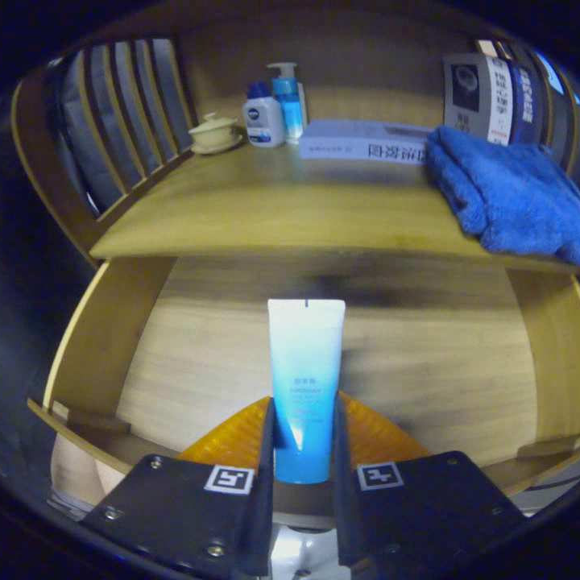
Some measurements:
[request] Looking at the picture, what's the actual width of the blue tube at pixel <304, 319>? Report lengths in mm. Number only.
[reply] 32
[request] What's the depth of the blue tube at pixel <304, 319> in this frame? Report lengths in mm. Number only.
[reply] 121
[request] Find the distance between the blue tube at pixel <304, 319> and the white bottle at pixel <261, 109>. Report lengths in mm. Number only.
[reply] 354
